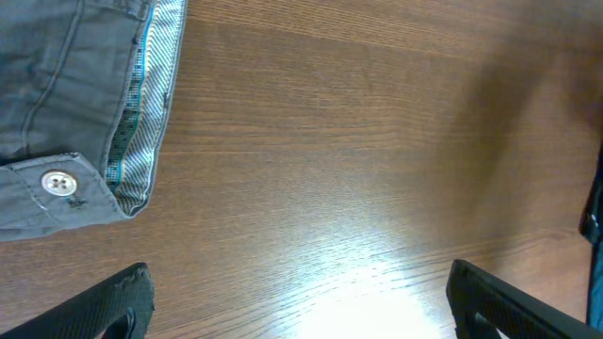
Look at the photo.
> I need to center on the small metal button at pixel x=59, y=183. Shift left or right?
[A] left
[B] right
[A]
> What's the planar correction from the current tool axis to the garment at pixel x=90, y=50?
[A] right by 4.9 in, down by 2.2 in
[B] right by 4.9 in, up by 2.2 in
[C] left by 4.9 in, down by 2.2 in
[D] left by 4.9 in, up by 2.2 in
[D]
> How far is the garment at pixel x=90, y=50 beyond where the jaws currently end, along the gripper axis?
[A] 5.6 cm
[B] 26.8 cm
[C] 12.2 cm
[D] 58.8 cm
[C]
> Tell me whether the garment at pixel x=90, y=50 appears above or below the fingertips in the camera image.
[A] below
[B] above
[B]
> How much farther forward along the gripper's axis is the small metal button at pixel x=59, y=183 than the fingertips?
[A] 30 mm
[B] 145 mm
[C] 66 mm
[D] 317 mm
[C]
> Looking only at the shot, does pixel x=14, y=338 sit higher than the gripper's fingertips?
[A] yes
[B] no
[B]
